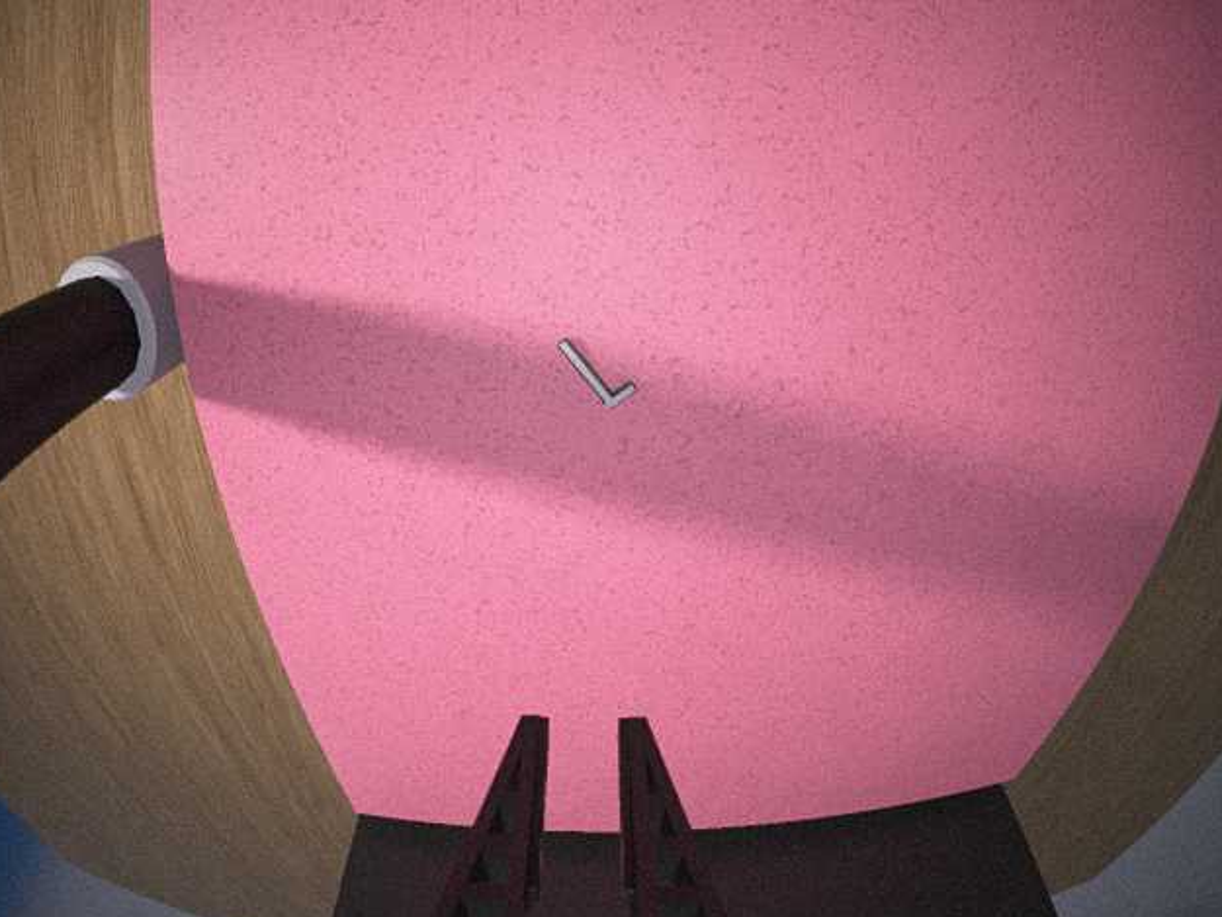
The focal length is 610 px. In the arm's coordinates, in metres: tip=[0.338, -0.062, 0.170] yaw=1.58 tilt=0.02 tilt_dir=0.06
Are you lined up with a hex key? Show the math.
Hex key: pixel (595, 378)
Where the gripper would land: (588, 343)
Offset right in the picture ≈ 0.003 m
Offset up in the picture ≈ -0.016 m
Picture right, in the arm's axes = (cos(yaw), sin(yaw)) = (cos(1.58), sin(1.58)) = (-0.009, 1.000)
Picture up, in the arm's axes = (-sin(yaw), cos(yaw)) = (-1.000, -0.009)
Move = offset right × picture right + offset up × picture up = 0.003 × (-0.009, 1.000) + (-0.016) × (-1.000, -0.009) = (0.016, 0.003) m
Goal = tip + move = (0.338, -0.062) + (0.016, 0.003) = (0.354, -0.059) m
Distance to move = √(0.016² + 0.003²) = 0.016 m
Lined up (within 0.02 m)? 0.016 < 0.02, so yes
